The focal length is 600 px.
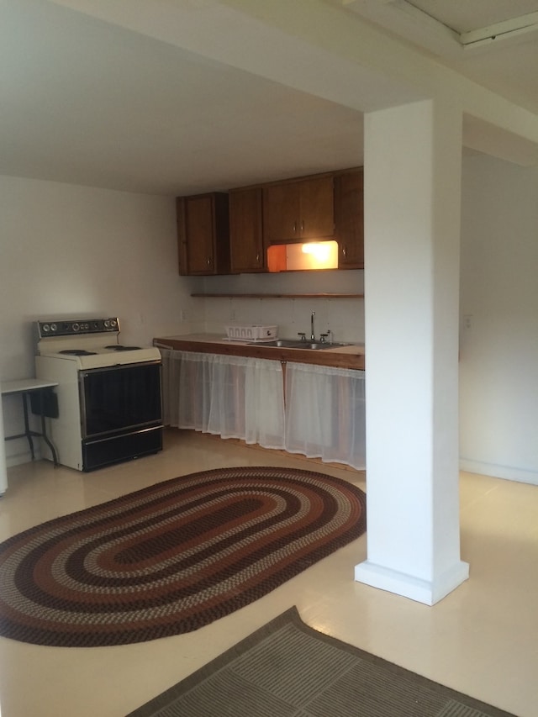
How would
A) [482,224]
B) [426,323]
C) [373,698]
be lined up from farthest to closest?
[482,224] > [426,323] > [373,698]

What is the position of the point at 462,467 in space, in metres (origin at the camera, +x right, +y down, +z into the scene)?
(1.40, 0.79, 4.36)

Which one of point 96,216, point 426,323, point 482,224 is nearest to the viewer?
point 426,323

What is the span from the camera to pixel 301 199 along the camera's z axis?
15.7 ft

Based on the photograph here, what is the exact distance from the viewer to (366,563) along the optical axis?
278cm

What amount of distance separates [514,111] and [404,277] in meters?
1.16

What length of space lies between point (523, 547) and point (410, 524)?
0.86 meters

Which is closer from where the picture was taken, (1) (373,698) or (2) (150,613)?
(1) (373,698)

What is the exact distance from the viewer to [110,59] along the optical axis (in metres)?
2.30

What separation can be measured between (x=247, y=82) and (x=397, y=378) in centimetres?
141

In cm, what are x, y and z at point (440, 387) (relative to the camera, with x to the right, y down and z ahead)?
(71, 12, 251)

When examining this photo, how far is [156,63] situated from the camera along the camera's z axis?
7.68 feet

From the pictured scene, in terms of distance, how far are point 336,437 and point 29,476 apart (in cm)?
226

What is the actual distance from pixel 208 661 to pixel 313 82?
6.96 feet

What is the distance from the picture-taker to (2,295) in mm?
4543

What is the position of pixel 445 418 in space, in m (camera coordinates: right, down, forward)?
(0.75, 0.25, 2.56)

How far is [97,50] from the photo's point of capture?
2.22 m

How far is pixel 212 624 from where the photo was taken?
248cm

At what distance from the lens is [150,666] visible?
2229mm

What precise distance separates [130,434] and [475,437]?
102 inches

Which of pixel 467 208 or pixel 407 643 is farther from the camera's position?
pixel 467 208

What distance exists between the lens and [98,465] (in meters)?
4.55

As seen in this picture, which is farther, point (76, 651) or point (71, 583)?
point (71, 583)
